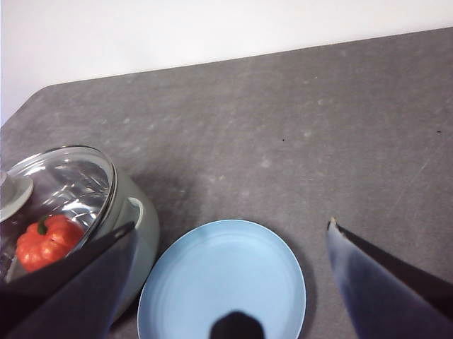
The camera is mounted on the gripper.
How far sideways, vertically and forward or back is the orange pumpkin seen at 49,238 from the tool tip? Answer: Left by 0.221 meters / down by 0.148 meters / forward by 0.217 meters
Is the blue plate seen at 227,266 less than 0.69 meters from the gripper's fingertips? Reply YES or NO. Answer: YES
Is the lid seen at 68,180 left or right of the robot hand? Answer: Left
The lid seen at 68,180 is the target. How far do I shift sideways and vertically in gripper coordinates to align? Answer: Left by 0.239 meters / down by 0.113 meters
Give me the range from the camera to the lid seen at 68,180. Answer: 0.469 meters
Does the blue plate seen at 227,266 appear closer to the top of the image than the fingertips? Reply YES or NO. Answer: NO
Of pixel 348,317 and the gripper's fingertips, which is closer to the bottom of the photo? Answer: Pixel 348,317
